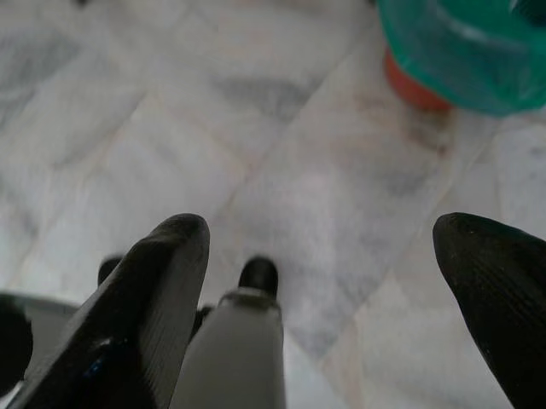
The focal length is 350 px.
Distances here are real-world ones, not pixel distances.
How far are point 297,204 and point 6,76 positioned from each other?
2.176 ft

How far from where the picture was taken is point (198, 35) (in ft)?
2.293

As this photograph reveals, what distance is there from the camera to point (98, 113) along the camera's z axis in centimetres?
69.4

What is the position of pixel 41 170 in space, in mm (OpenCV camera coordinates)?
(-467, -59, 689)

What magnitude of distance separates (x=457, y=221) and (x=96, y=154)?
0.724 metres

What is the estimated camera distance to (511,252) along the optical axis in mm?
69

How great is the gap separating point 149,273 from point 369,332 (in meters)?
0.625

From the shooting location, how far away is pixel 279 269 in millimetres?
635

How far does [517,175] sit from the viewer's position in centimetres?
64.9

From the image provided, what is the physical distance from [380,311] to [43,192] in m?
0.690

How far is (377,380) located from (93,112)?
2.459 feet

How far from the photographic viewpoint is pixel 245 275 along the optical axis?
62.2 centimetres

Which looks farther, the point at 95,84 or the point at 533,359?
the point at 95,84

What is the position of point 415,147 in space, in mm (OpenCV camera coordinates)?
(272, -100, 650)

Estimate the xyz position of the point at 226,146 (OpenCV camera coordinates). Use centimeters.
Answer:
(-9.0, -10.6, 67.2)

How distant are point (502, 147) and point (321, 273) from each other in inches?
16.75

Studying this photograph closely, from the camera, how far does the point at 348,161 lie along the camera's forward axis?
656mm

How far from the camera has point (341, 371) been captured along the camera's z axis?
611 mm

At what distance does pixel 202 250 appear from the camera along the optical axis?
9.6 centimetres

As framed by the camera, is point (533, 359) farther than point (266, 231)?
No

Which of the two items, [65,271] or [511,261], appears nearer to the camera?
[511,261]
